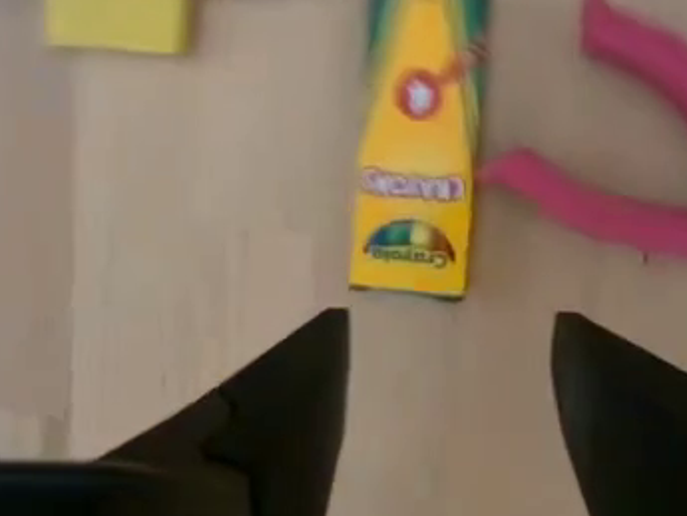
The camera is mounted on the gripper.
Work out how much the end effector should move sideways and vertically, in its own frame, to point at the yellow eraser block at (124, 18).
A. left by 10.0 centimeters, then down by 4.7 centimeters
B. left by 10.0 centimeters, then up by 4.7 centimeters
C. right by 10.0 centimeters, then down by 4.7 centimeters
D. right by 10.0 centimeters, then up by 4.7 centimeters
B. left by 10.0 centimeters, then up by 4.7 centimeters
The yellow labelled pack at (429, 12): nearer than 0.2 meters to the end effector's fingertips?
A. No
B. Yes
B. Yes
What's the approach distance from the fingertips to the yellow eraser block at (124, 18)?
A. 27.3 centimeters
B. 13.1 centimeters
B. 13.1 centimeters
